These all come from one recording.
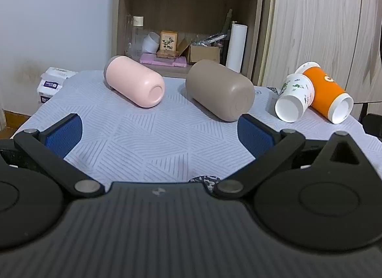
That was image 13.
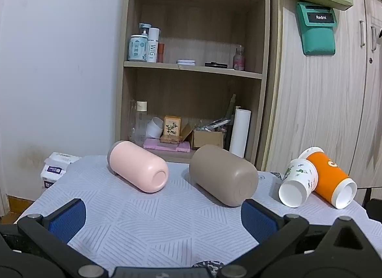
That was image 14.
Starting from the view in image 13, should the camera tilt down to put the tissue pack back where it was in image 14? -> No.
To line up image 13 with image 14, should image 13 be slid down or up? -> Down.
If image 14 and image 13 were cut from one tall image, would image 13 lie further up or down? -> Down.
